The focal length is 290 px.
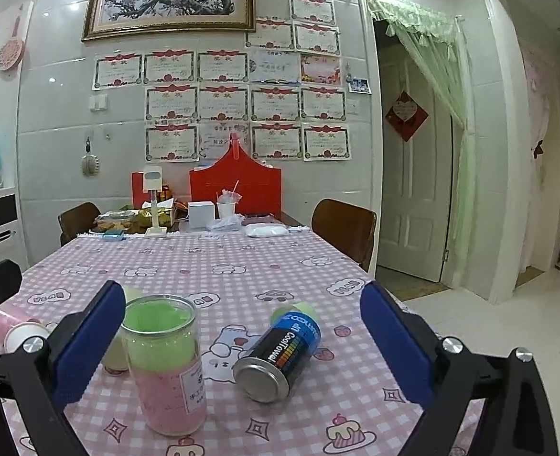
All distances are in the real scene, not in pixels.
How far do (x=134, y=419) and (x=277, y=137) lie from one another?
1426 mm

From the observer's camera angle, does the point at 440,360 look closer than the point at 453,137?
Yes

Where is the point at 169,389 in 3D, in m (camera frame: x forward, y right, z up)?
(0.208, -0.086, -0.137)

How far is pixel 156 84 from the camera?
127.3 cm

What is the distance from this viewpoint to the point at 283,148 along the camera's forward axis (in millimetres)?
1503

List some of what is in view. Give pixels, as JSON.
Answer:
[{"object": "clear cup", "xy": [167, 366]}]

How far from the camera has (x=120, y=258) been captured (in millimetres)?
701

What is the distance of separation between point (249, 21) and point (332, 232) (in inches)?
45.89

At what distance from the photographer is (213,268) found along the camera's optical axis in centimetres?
68.6

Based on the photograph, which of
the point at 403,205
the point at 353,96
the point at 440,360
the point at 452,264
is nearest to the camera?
the point at 440,360

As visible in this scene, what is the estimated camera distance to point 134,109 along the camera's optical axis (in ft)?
4.180

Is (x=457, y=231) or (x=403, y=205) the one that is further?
(x=403, y=205)

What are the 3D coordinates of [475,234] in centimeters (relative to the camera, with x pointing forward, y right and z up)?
(193.9, 153.6, -8.9)

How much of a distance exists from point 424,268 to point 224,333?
7.557 feet

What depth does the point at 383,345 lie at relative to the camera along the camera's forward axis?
0.097m

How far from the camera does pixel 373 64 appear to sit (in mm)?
1514

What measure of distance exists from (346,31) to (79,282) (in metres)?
1.771

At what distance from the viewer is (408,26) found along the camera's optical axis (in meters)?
1.470
